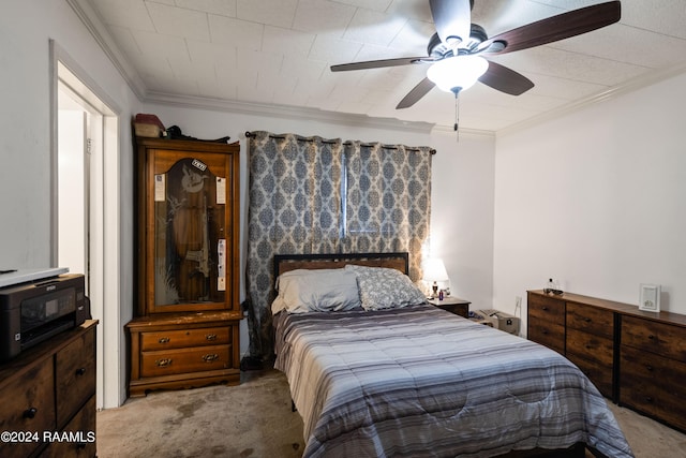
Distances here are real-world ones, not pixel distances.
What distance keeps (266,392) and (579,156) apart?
3655 millimetres

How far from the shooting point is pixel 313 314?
2.73 meters

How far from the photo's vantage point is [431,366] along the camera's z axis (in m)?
1.71

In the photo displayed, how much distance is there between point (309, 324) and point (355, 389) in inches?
39.0

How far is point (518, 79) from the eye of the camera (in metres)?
2.07

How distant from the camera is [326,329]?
2.33m

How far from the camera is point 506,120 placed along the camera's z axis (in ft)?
12.6

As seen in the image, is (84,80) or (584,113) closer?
(84,80)

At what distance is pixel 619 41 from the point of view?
2.15 m

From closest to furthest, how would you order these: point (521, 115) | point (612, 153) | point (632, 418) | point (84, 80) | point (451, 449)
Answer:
point (451, 449)
point (84, 80)
point (632, 418)
point (612, 153)
point (521, 115)

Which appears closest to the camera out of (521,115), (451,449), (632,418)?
(451,449)

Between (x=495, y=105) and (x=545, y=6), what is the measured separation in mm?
1563

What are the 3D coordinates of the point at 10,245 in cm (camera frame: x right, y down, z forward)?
(-126, 6, 126)

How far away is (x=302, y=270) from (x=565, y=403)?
226 cm

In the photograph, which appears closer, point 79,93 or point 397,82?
point 79,93

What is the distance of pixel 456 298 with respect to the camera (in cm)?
385

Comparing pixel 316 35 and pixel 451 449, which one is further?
pixel 316 35

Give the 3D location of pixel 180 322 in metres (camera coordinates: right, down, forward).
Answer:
(-1.34, 0.77, 2.75)

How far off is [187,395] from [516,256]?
3757 millimetres

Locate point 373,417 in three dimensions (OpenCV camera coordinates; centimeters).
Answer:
(14, 85, 150)

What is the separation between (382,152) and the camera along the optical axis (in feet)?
12.6

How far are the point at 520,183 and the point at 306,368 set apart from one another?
11.1 feet

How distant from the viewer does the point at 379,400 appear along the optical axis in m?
1.52
